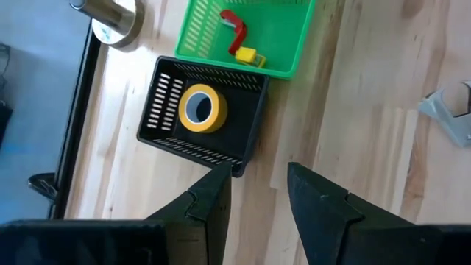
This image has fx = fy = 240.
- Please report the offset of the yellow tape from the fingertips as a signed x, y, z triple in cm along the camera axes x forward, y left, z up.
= (19.6, 5.7, 7.3)
